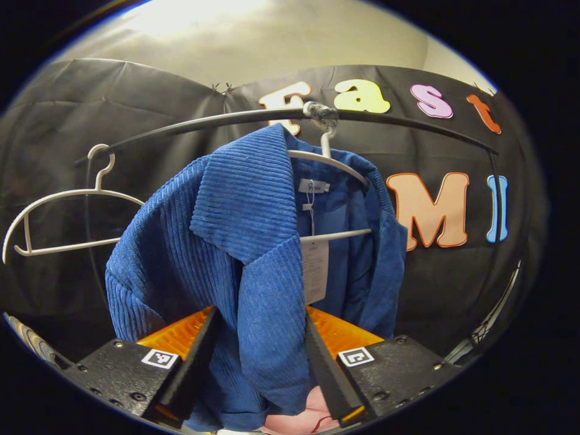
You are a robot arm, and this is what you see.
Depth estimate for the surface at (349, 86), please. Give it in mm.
592 mm.
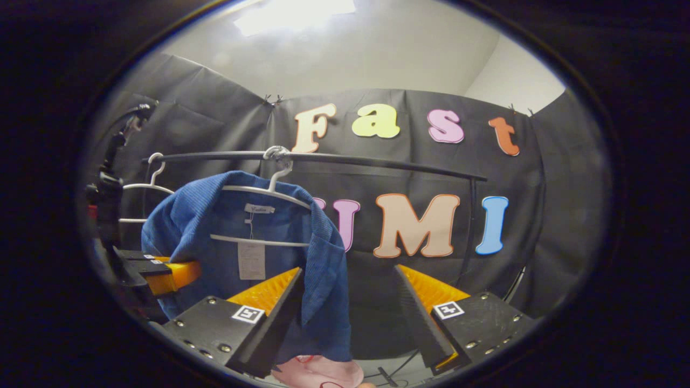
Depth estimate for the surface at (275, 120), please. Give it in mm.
975 mm.
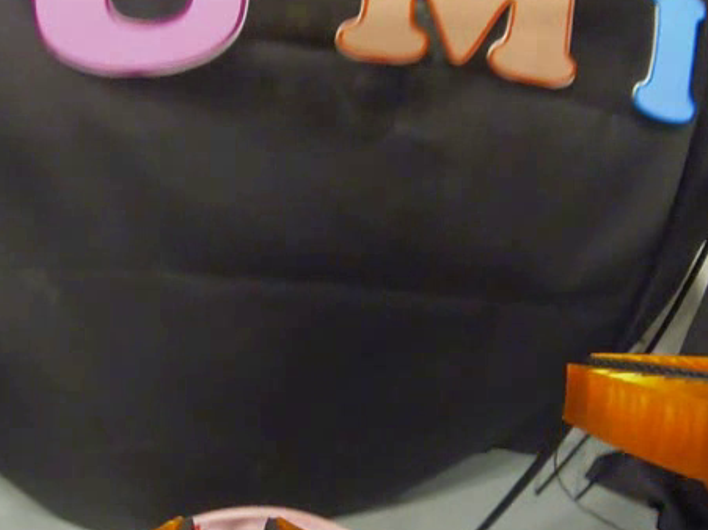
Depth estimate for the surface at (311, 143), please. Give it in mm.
538 mm.
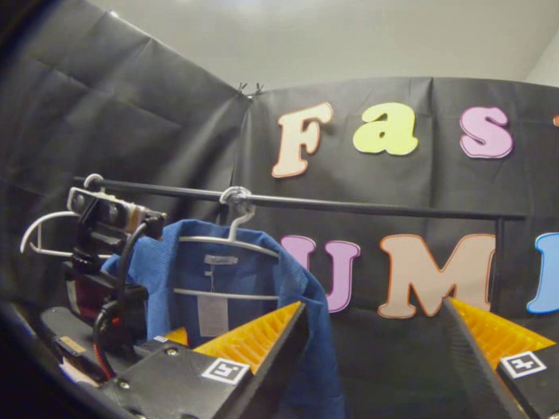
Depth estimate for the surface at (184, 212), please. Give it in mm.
937 mm.
